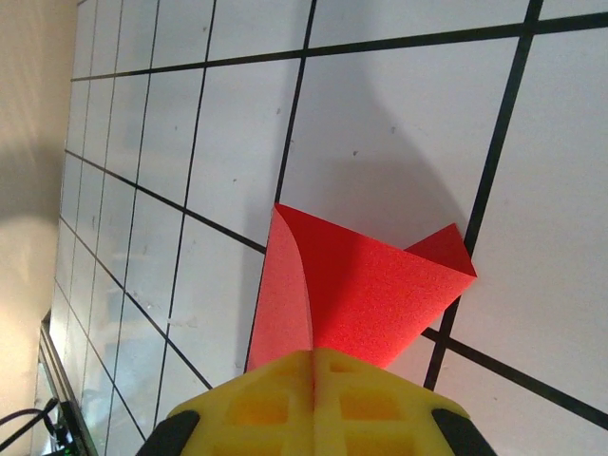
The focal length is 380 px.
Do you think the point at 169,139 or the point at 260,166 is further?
the point at 169,139

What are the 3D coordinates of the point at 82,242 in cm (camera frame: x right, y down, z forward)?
(-28.1, 1.4, 47.3)

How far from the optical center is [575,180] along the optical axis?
0.101m

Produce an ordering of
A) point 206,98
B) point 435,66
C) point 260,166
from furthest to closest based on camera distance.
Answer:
point 206,98 > point 260,166 > point 435,66

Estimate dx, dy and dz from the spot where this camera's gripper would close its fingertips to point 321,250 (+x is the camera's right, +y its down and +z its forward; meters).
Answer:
(0.004, -0.029, 0.027)

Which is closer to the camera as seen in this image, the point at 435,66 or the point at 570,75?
the point at 570,75

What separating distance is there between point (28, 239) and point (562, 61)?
73.1 cm

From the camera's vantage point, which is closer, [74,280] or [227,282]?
[227,282]

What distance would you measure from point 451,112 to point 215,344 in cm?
18.6

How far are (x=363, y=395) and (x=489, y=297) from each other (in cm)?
6.6

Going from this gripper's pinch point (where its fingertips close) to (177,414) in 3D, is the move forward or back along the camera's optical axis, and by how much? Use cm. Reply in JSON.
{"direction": "back", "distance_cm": 2.9}

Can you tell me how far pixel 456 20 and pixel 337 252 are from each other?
0.289 ft

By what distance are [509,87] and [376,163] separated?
0.169 ft

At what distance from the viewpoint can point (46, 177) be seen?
60.4 cm

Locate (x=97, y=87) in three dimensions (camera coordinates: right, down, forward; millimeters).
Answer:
(-241, -169, 435)

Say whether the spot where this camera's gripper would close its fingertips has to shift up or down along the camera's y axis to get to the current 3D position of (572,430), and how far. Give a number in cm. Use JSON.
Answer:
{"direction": "down", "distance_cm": 1.9}

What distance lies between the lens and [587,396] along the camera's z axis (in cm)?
9.8

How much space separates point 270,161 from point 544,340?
14.3 cm

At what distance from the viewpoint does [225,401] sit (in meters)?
0.068

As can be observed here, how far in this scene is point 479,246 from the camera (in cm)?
11.9

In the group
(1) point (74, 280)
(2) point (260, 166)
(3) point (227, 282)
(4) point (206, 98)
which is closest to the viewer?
(2) point (260, 166)

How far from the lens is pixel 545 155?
106 mm

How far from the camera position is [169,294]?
0.283 m

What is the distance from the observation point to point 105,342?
39.3 cm

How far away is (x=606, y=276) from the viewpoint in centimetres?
9.5

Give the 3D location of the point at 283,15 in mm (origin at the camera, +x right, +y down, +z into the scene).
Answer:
(-10, -111, 192)

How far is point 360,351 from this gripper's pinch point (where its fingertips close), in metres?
0.039
